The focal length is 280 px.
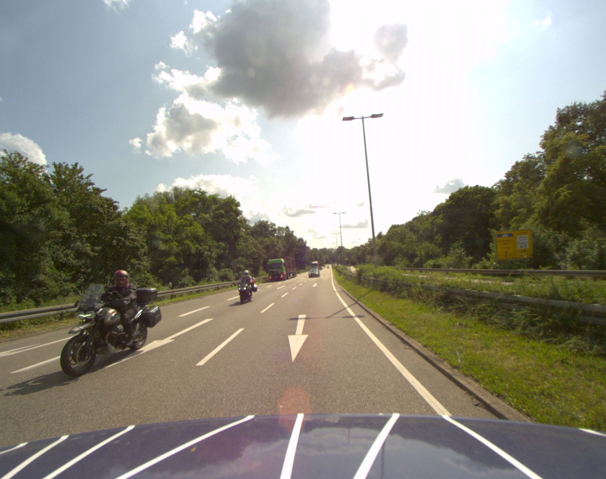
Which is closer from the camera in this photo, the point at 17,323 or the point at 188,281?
the point at 17,323

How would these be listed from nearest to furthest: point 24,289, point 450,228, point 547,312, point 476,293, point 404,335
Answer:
point 547,312
point 404,335
point 476,293
point 24,289
point 450,228

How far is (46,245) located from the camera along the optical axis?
13.0 metres

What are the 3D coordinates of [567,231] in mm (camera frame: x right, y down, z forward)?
(22276, -595, 24257)

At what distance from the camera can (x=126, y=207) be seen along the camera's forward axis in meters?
28.8

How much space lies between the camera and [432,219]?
77467 millimetres

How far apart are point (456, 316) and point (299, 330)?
405cm

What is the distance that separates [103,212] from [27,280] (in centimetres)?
644

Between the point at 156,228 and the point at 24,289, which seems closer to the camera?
the point at 24,289

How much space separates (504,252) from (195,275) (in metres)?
29.3

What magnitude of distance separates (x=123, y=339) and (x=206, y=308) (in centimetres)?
915

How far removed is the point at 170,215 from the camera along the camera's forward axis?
30.4 metres

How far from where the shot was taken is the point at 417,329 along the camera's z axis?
6368mm

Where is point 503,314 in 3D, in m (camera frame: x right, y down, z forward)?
(4.04, 1.51, 5.57)

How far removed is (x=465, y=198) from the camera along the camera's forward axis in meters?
59.1

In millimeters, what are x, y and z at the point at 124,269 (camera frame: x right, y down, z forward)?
(-12178, 2084, 19010)

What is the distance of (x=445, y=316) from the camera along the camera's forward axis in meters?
7.35

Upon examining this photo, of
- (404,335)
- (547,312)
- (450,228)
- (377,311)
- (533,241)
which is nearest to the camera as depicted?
(547,312)

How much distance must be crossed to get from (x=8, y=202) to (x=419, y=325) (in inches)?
620

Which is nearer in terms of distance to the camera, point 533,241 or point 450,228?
point 533,241

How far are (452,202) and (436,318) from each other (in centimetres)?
6203

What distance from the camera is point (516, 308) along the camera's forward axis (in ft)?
17.3

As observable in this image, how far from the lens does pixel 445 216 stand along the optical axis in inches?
2573
